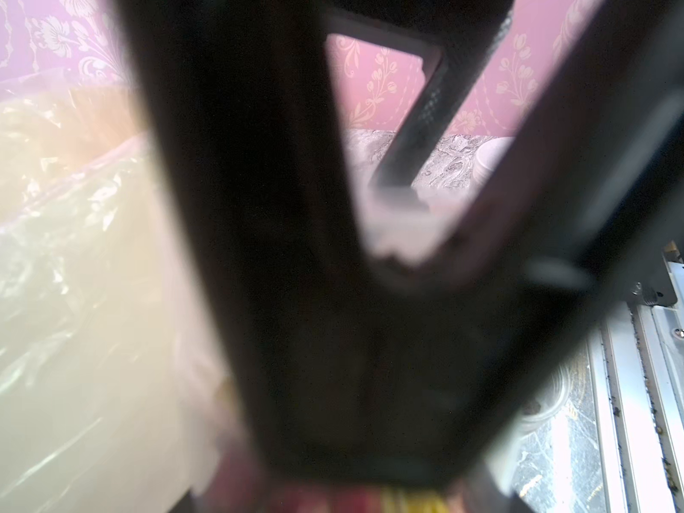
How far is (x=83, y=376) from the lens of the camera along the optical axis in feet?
0.293

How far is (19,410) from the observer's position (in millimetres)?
80

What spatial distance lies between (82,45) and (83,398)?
2.008 ft

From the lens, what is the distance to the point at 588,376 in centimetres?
27.7

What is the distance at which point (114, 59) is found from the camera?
19.83 inches

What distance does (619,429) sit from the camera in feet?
0.819

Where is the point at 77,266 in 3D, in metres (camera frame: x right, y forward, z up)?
(-0.080, 0.089, -0.003)

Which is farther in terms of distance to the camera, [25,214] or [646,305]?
[646,305]

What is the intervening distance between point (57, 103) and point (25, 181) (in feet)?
0.199

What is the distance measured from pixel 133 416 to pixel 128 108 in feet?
0.555

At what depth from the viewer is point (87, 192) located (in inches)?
3.66

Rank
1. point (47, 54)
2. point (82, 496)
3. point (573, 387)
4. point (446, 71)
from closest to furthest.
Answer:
point (446, 71) < point (82, 496) < point (573, 387) < point (47, 54)

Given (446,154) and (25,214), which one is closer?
(25,214)

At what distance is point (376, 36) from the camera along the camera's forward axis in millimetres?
77

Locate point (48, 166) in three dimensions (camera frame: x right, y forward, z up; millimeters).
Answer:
(-223, 224, 64)

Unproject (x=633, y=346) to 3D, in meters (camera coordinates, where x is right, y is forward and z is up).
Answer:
(0.300, 0.288, -0.086)

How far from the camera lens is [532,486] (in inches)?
9.13

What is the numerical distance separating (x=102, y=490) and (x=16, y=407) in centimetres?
4.3

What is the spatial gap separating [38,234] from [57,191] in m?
0.014

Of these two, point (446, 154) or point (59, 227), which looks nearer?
point (59, 227)

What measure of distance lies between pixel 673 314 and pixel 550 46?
467 mm

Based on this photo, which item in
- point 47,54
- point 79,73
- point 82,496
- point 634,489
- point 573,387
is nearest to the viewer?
point 82,496

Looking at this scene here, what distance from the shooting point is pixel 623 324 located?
0.997ft
